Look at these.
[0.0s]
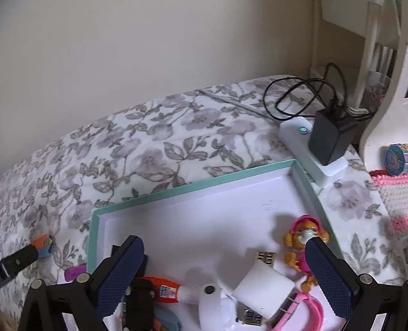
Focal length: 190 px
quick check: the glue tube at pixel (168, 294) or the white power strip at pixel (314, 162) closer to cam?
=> glue tube
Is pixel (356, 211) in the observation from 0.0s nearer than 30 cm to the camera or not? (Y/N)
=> Y
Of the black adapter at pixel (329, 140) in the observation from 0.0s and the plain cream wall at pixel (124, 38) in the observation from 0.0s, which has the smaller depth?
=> black adapter
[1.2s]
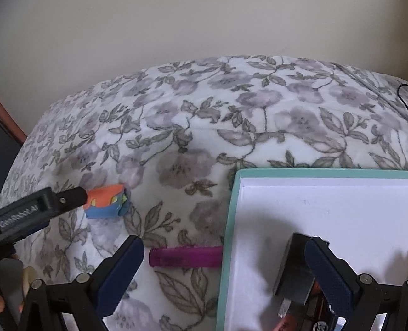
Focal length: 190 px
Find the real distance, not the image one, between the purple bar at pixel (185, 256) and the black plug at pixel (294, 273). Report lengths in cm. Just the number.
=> 10.0
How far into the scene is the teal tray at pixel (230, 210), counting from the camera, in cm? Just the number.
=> 16.0
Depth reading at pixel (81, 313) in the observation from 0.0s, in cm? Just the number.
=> 4.2
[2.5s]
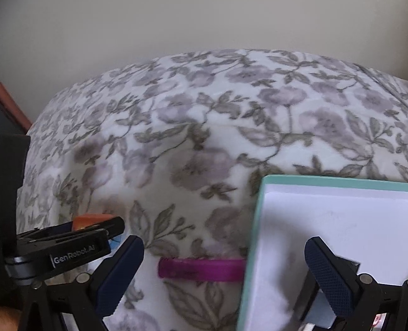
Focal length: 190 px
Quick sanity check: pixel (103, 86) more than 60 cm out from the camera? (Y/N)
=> N
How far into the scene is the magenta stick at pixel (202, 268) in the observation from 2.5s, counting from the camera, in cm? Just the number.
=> 14.4
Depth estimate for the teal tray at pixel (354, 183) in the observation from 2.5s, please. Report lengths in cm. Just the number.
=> 13.1
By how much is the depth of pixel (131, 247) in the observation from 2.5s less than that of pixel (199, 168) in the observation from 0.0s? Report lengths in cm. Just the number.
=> 19.3
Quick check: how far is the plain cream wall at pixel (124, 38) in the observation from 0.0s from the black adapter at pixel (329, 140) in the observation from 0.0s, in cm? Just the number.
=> 46.0
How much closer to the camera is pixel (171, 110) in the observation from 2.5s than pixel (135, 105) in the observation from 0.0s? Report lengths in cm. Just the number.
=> 19.0
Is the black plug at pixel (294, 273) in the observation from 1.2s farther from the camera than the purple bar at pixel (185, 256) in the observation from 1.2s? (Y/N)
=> N
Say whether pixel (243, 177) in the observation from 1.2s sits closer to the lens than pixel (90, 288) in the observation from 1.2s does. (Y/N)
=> N
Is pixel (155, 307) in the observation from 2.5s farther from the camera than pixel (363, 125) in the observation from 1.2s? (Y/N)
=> N
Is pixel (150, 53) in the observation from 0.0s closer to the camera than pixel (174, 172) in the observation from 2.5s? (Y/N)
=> N
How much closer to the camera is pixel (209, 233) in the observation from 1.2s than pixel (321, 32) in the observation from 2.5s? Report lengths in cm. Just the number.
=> 8.1
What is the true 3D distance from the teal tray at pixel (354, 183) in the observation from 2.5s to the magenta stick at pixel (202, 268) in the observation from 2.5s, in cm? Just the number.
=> 15.2
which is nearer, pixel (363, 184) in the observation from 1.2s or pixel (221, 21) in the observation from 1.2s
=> pixel (363, 184) in the observation from 1.2s
